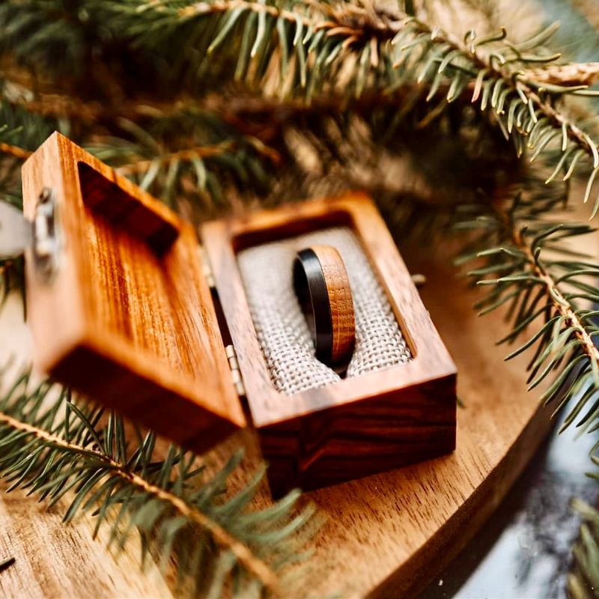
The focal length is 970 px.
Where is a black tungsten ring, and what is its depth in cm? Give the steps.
Location: (326, 301)
Edges: (314, 245), (341, 364)
Span in pixels = √((341 - 314)² + (364 - 245)²) = 122 px
True span ≈ 2.3 cm
Distance = focal length × true span / span in pixels = 970 × 2.3 / 122 = 18.3 cm
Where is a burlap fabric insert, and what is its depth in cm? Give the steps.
Location: (293, 324)
Edges: (238, 255), (394, 365)
Span in pixels = √((394 - 238)² + (365 - 255)²) = 191 px
True span ≈ 3.7 cm
Distance = focal length × true span / span in pixels = 970 × 3.7 / 191 = 18.8 cm
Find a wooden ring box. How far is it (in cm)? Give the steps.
Location: (175, 331)
Edges: (25, 214), (454, 445)
Span in pixels = √((454 - 25)² + (445 - 214)²) = 487 px
True span ≈ 8.7 cm
Distance = focal length × true span / span in pixels = 970 × 8.7 / 487 = 17.3 cm
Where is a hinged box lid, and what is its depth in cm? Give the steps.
Location: (123, 299)
Edges: (43, 144), (204, 448)
Span in pixels = √((204 - 43)² + (448 - 144)²) = 344 px
True span ≈ 5.8 cm
Distance = focal length × true span / span in pixels = 970 × 5.8 / 344 = 16.4 cm
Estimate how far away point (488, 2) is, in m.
0.209
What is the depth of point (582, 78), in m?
0.177
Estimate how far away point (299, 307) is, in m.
0.196
